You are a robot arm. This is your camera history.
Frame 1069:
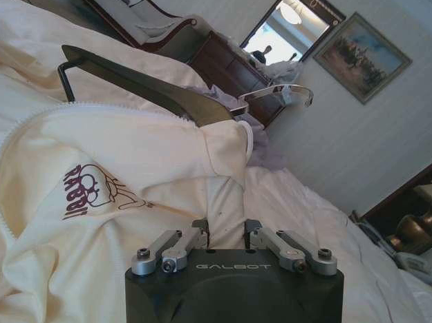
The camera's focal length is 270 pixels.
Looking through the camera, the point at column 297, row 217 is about 3.1 feet away.
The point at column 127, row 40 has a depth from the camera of 9.6 feet.
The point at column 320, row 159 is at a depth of 10.8 feet.
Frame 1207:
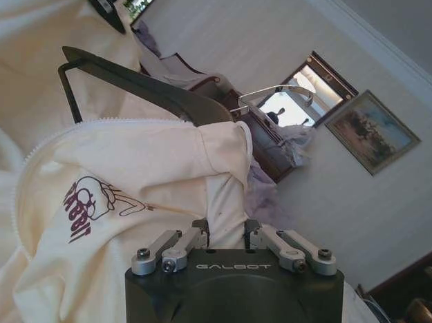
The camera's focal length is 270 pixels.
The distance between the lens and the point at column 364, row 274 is 10.0 feet.
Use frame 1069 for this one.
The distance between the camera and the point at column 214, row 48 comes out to 9.6 feet.
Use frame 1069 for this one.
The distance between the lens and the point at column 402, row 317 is 2.3 feet.
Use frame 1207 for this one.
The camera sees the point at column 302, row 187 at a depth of 10.9 feet.
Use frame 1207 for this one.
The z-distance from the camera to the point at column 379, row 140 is 10.1 feet.
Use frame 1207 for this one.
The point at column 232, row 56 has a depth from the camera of 12.0 feet.
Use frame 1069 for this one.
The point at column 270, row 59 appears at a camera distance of 10.6 feet.
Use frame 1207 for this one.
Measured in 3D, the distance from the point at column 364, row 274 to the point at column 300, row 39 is 9.5 feet.
